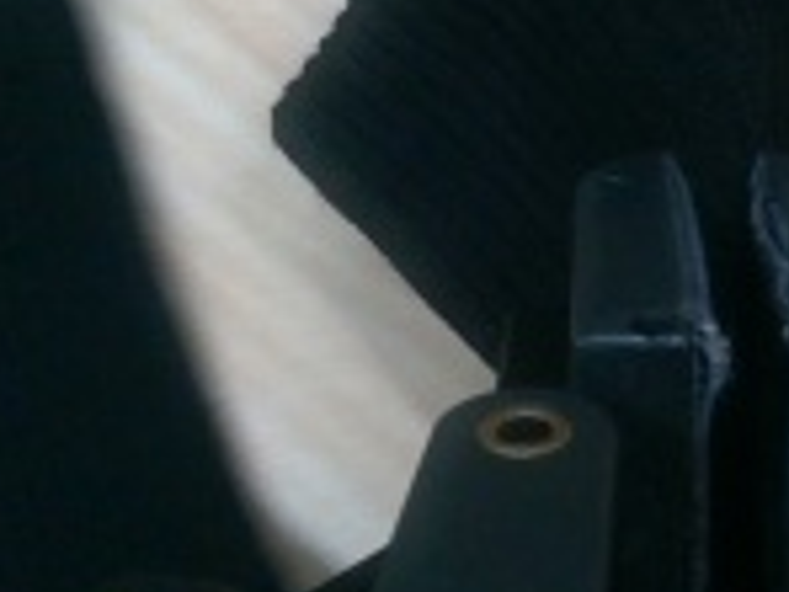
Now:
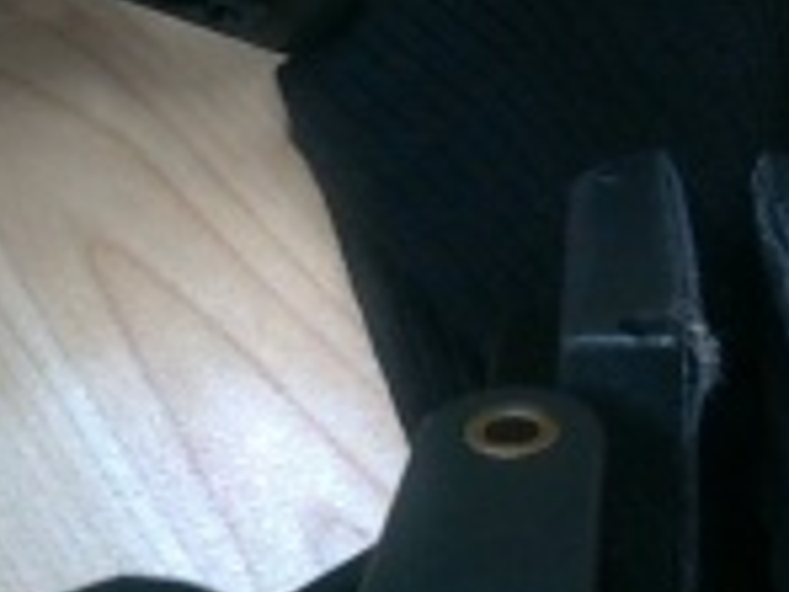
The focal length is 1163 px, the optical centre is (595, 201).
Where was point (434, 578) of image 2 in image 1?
on the gripper
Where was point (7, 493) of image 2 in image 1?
out of view
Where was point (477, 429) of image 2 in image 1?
on the gripper
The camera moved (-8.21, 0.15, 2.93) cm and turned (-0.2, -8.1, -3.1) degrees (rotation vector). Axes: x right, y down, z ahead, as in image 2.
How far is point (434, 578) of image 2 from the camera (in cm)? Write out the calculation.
Match in image 1: it moves with the camera, so can't triangulate
Estimated depth ≈ 5.9 cm
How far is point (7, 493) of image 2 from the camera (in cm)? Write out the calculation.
Match in image 1: out of view, so can't triangulate
Estimated depth ≈ 14.4 cm
